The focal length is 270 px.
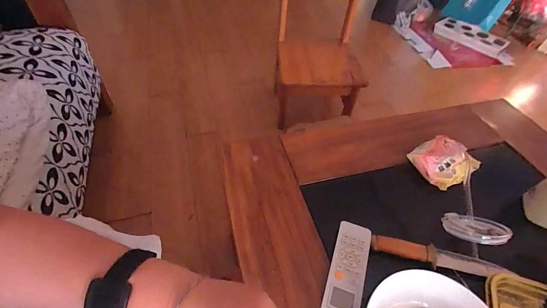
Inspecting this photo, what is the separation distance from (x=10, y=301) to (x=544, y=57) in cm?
260.0

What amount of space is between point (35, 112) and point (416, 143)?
2.567 ft

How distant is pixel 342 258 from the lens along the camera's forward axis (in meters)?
0.376

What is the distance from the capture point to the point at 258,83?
1404 millimetres

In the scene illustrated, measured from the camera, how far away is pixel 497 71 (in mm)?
1458

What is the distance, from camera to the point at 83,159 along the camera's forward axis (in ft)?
2.266

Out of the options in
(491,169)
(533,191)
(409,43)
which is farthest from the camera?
(409,43)

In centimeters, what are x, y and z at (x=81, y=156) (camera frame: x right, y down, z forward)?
(-48.9, 0.7, 68.3)

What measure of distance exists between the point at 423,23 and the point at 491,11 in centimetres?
37.5

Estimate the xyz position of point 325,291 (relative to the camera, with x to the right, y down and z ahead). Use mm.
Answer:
(68, 181, 355)

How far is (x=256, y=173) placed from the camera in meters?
0.482

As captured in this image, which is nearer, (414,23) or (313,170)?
(313,170)

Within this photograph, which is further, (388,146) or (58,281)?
(388,146)

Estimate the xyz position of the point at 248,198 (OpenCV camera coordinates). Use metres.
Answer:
(-0.043, 0.075, 0.453)

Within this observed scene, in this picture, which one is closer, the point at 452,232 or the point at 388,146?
the point at 452,232

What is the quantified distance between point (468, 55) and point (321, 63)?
108.7 centimetres

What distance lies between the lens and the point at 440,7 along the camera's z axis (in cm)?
184.8

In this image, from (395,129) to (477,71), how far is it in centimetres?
131.4

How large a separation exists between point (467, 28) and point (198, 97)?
1.678m

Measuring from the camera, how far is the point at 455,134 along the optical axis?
1.875ft

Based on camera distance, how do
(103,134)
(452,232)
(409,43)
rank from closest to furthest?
(452,232), (103,134), (409,43)

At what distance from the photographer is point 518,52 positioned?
1774mm

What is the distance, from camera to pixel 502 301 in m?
0.370
